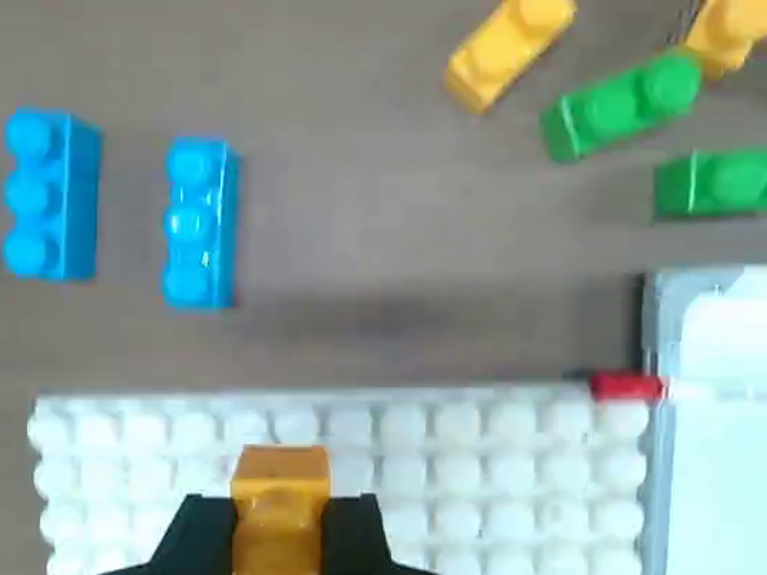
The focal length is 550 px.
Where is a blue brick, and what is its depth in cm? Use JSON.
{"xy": [53, 184], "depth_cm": 31.4}
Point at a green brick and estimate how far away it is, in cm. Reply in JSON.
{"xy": [622, 106], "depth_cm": 27.2}
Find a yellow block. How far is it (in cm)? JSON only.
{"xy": [518, 32], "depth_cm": 27.1}
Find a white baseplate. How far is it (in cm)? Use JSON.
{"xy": [505, 484], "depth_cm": 32.5}
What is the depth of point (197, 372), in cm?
36.7
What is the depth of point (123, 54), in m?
0.340
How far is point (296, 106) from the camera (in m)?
0.337
